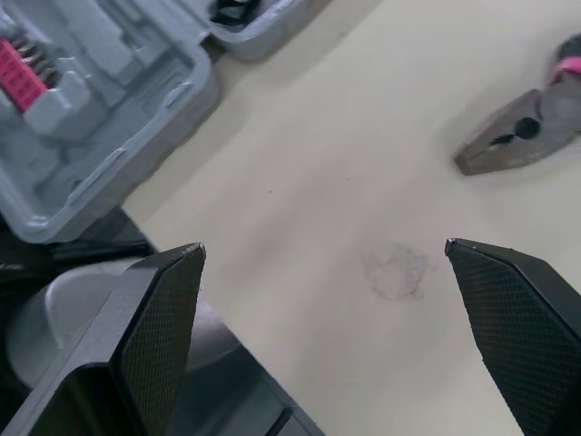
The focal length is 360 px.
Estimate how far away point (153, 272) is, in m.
0.075
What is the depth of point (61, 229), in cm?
15.8
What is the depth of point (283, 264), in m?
0.161
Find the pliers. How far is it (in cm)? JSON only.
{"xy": [537, 124], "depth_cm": 14.3}
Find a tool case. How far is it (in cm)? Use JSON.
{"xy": [107, 81], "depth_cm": 18.0}
